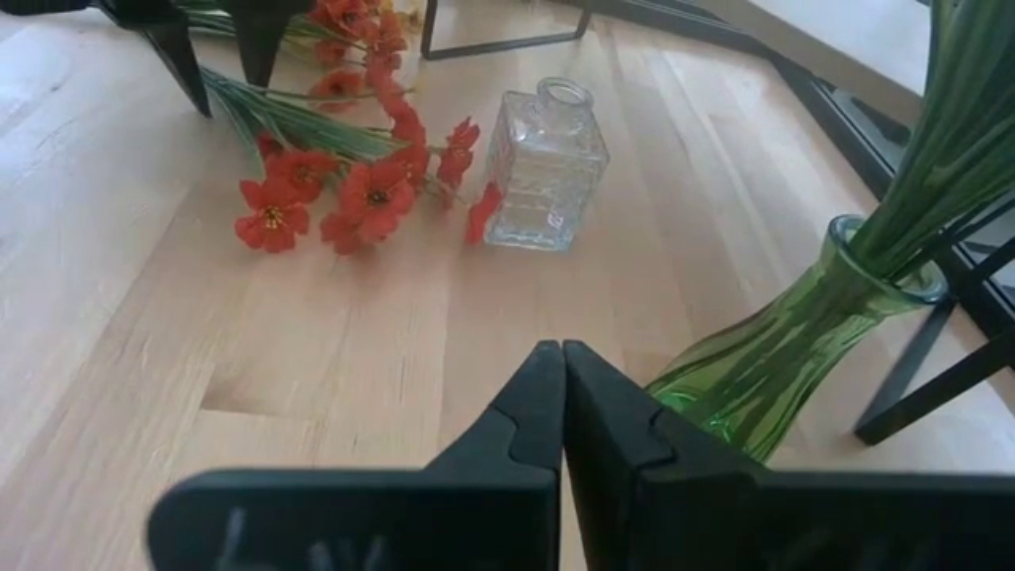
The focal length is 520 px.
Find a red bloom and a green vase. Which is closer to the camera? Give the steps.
Red bloom: at (270, 229), depth ≈ 25.3 cm
Green vase: at (738, 386), depth ≈ 20.4 cm
Comparison: 20.4 < 25.3
Answer: green vase
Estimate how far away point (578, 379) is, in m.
0.088
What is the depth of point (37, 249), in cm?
22.4
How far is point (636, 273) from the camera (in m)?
0.313
